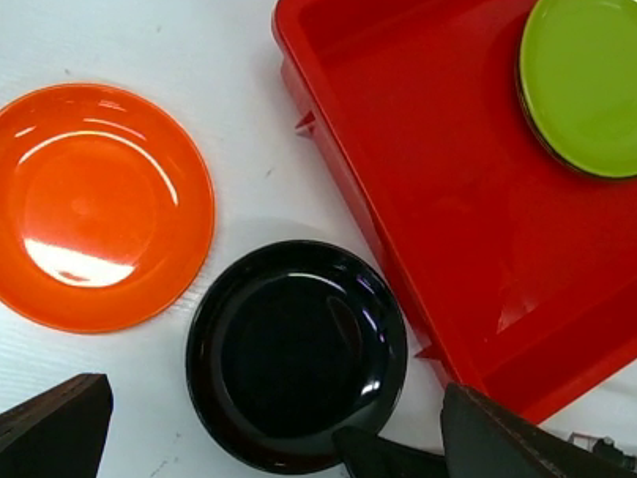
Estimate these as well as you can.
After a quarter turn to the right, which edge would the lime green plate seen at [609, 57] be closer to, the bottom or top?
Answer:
Bottom
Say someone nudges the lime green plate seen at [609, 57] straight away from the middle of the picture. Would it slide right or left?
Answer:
Right
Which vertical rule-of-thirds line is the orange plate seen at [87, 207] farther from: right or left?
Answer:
Right
